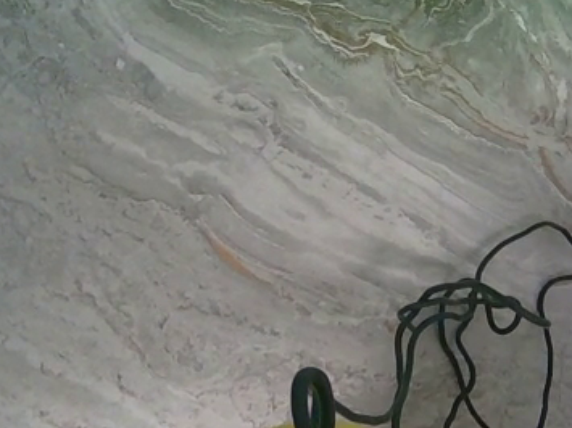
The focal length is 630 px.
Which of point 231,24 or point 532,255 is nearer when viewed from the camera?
point 231,24

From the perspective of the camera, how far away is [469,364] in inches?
8.26

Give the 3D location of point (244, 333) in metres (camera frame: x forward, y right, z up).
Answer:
(0.175, -0.011, -0.033)

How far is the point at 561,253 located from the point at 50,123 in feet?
0.599

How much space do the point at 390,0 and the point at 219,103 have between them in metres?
0.072

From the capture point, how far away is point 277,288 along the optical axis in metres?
0.181

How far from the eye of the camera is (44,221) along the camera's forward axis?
0.154 metres

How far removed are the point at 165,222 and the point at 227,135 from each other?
0.030 meters

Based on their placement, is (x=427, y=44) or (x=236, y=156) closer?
(x=236, y=156)

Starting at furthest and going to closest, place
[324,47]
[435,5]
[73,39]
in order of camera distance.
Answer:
[435,5] → [324,47] → [73,39]

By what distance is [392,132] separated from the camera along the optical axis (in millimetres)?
203

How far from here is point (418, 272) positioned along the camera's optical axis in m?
0.203

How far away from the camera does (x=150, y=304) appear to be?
0.164 meters

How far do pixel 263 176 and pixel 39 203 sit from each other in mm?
60

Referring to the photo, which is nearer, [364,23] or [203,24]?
[203,24]

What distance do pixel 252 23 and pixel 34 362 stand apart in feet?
0.356

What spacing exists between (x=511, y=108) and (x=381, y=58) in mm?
58

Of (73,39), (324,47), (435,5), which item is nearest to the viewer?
(73,39)

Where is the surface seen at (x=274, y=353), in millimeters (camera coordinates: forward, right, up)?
(179, -3, -39)

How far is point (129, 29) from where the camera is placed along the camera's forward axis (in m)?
0.167

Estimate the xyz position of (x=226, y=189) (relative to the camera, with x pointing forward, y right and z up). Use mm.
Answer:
(176, -16, 7)

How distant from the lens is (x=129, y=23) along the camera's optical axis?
16.8 cm

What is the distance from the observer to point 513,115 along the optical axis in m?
0.228
